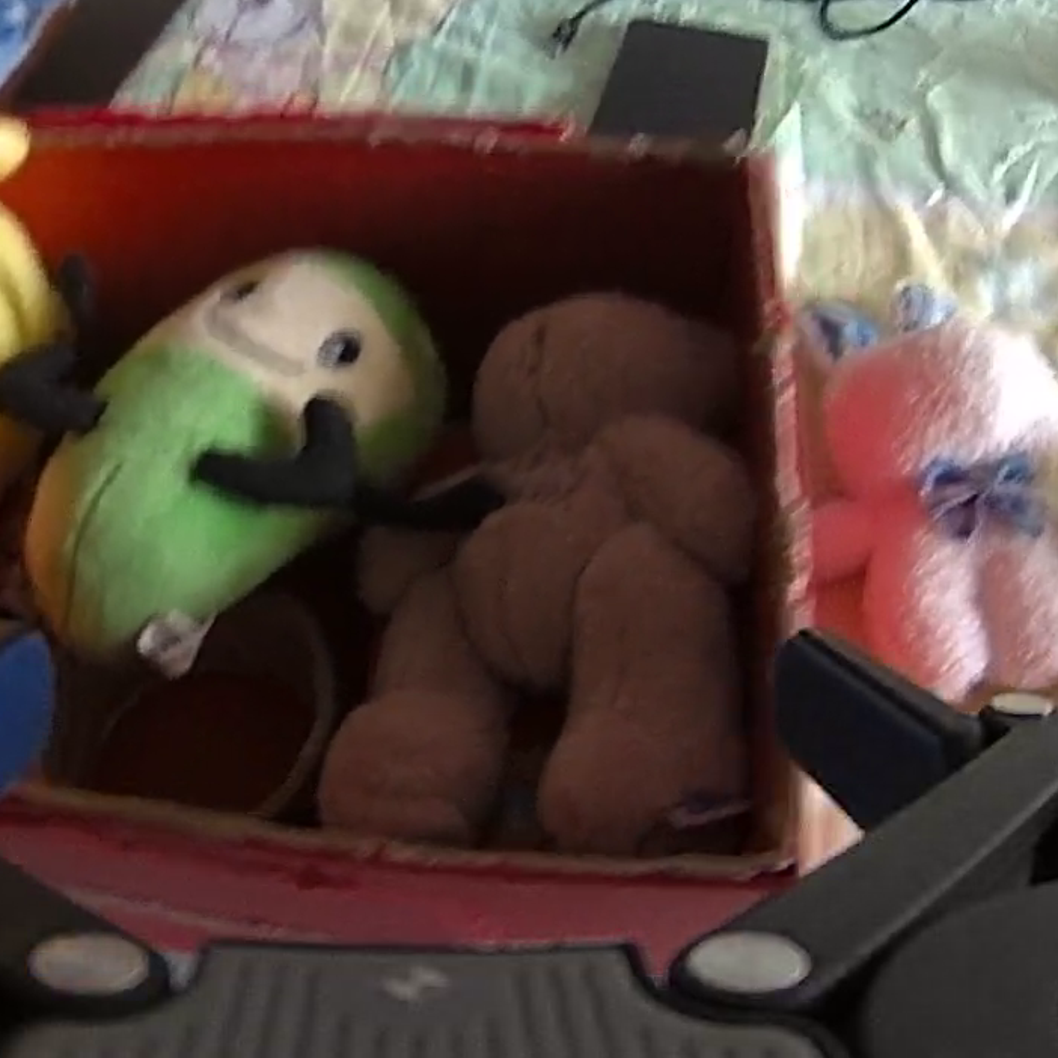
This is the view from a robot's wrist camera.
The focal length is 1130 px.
Query: Taking error as where the robot ended minus where it should be, in image x increasing rightward: if it should be at the blue bow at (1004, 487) but ended at the green plush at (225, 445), is the error positive or negative?
Result: negative
Query: If a wiper moved rightward across the whole photo, which would it pass later, the green plush or the blue bow?
Result: the blue bow
